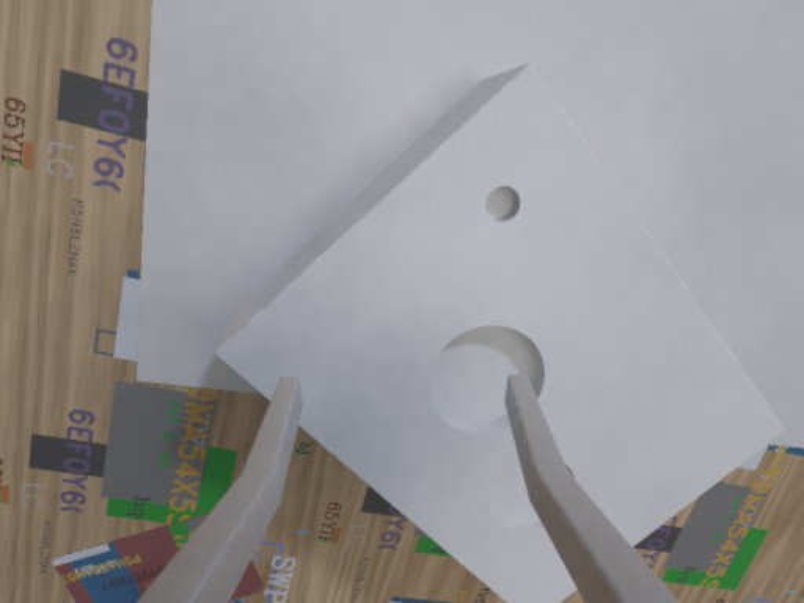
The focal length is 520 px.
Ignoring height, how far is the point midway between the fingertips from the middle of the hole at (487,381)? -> Approximately 5cm
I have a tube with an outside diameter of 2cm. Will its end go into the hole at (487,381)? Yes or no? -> Yes
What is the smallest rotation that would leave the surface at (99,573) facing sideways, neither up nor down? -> Approximately 90 deg
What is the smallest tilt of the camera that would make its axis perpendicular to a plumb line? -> Approximately 71 deg
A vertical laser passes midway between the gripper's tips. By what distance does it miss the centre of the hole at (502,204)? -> Approximately 5cm
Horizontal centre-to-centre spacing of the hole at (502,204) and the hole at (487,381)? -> Approximately 6cm
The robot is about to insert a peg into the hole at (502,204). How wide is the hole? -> Approximately 1cm
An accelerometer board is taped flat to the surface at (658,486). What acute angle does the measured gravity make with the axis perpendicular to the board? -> Approximately 0 deg
